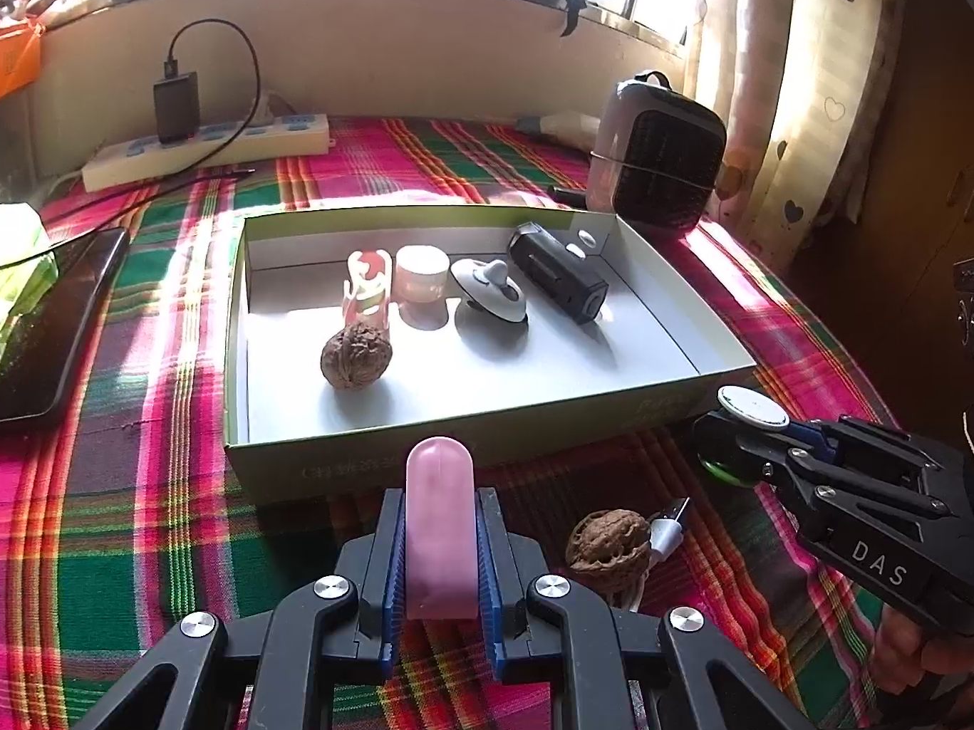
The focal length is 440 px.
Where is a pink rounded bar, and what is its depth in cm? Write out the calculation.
Location: (440, 544)
Edges: (405, 528), (474, 528)
Size in the image = 474 - 405 = 69 px
Physical size: about 1.7 cm
Depth = focal length * physical size / size in the image = 440 * 1.7 / 69 = 10.8 cm
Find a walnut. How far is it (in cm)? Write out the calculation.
Location: (358, 354)
Edges: (324, 376), (387, 337)
Size in the image = sqrt((387 - 324)^2 + (376 - 337)^2) = 74 px
Physical size: about 2.9 cm
Depth = focal length * physical size / size in the image = 440 * 2.9 / 74 = 17.2 cm
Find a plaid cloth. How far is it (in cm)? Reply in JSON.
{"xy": [132, 473], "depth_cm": 14.1}
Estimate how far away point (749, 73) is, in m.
0.317
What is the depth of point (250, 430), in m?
0.160
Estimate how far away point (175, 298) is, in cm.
20.6
